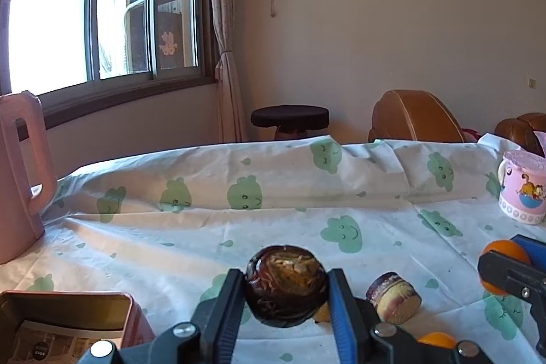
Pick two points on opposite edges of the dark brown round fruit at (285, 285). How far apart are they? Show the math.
Actual size ≈ 3.6 cm
Edges: (285, 244), (285, 327)
Size in pixels = 327 - 244 = 83 px
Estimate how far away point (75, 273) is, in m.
0.228
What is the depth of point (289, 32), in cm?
210.3
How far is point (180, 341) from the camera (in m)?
0.070
